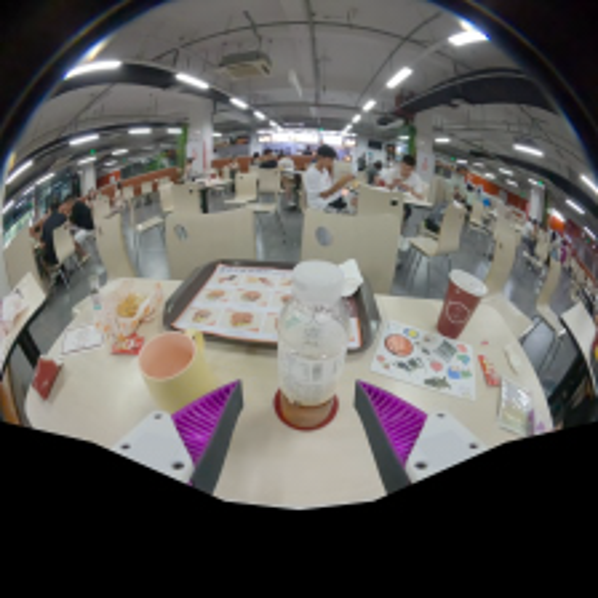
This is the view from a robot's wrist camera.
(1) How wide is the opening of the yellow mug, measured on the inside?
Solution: approx. 7.9 centimetres
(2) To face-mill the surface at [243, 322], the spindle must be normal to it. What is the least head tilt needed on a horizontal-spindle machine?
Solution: approx. 89 degrees
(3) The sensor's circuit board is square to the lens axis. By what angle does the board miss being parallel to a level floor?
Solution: approx. 55 degrees
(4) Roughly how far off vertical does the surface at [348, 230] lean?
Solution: approx. 16 degrees
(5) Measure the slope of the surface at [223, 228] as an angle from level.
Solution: approx. 77 degrees
